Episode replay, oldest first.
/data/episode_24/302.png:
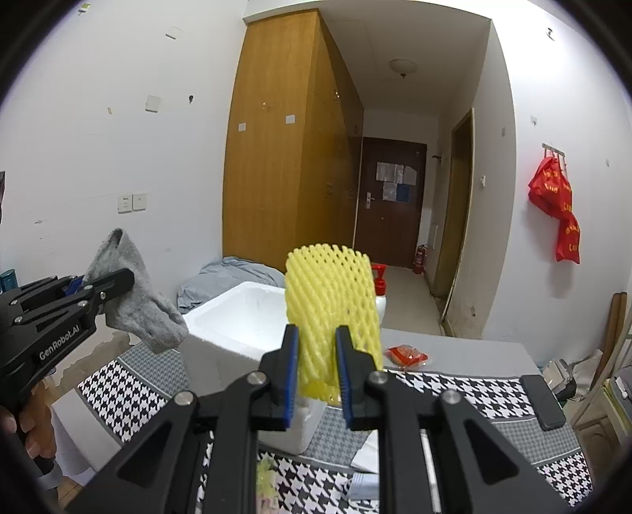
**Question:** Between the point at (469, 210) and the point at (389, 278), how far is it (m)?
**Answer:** ~1.64 meters.

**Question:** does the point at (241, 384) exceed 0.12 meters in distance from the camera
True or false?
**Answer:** False.

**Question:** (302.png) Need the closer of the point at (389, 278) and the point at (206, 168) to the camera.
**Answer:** The point at (206, 168).

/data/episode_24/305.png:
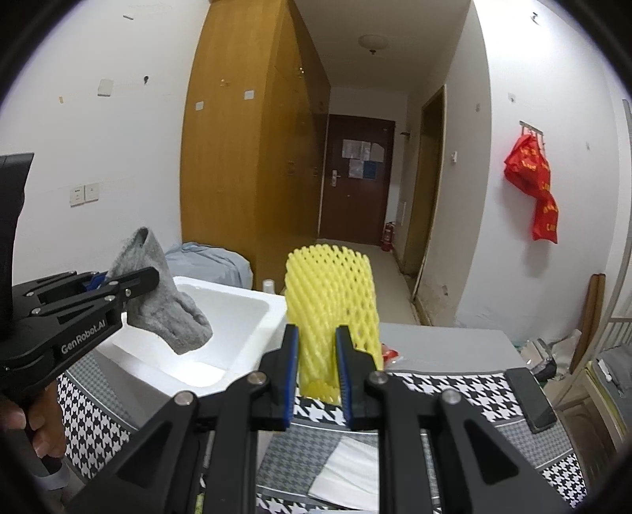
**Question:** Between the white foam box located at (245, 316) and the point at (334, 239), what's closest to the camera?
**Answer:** The white foam box located at (245, 316).

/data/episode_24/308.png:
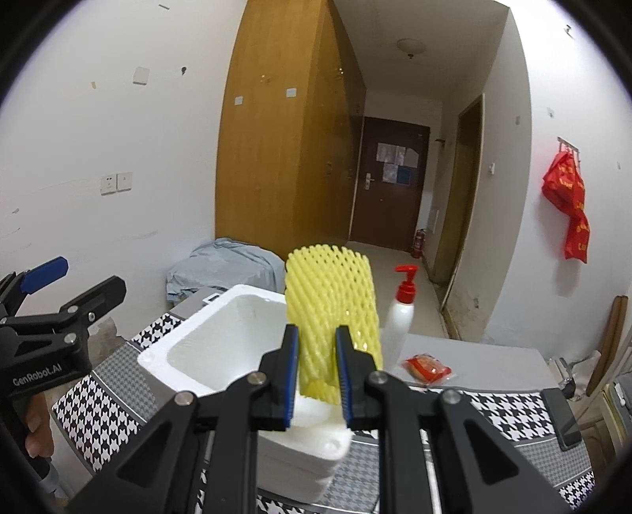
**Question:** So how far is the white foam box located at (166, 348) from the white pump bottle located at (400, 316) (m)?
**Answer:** ~0.29 meters.

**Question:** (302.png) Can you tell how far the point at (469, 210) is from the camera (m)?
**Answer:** ~1.72 meters.

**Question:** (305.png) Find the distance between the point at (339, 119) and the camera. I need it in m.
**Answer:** ~3.21 meters.

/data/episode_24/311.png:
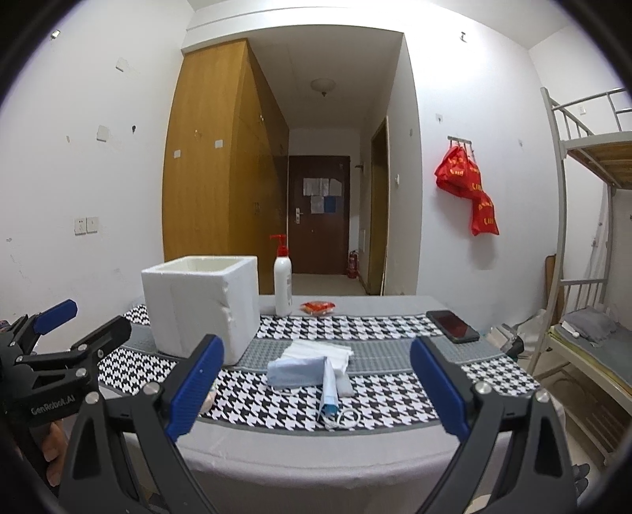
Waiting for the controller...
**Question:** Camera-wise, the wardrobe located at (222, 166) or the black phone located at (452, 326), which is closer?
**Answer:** The black phone.

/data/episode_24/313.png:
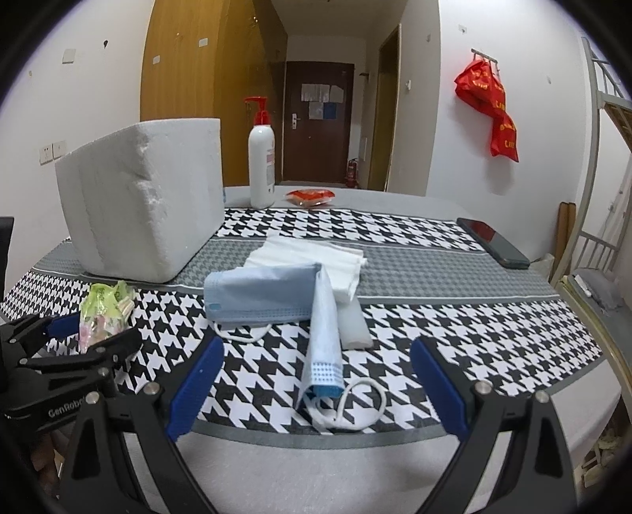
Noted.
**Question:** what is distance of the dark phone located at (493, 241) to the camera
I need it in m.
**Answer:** ~0.33 meters.

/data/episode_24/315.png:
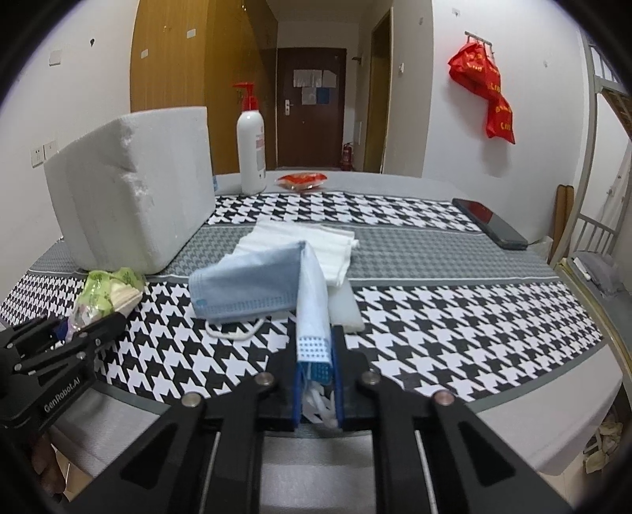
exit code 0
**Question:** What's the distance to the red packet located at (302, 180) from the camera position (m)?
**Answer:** ~0.39 meters.

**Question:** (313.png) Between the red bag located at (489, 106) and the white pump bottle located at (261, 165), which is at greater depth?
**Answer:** The red bag.

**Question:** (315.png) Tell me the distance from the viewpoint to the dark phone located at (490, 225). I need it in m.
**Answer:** ~0.30 meters.

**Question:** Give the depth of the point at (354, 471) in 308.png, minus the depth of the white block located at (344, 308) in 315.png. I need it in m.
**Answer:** 0.04 meters.

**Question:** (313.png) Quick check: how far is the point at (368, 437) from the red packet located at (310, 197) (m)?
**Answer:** ~0.37 meters.

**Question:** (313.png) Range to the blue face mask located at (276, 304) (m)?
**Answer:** ~0.18 meters.

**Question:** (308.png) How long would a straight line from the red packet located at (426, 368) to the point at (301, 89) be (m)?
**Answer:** ~1.42 meters.

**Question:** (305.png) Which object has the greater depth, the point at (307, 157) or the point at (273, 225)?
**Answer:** The point at (307, 157).

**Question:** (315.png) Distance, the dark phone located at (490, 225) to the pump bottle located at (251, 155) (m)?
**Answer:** ~0.40 meters.

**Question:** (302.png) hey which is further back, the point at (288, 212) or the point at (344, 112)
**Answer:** The point at (344, 112).

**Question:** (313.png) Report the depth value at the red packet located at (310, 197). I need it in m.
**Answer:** ~0.40 meters.

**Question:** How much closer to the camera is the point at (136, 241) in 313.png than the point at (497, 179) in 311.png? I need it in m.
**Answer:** 1.11 meters.

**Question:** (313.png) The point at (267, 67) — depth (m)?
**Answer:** ~1.90 meters.

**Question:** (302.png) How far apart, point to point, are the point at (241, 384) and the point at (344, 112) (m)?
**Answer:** ~2.65 meters.

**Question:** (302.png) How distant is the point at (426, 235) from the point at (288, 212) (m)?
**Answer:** ~2.82 meters.

